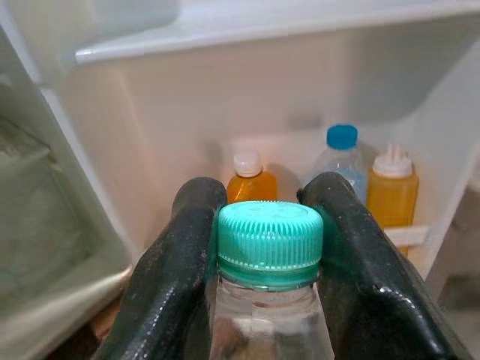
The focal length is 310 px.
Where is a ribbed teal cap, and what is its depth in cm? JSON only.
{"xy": [271, 241], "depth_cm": 7.0}
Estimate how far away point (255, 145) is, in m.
0.342
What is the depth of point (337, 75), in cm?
30.9
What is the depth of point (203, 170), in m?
0.361
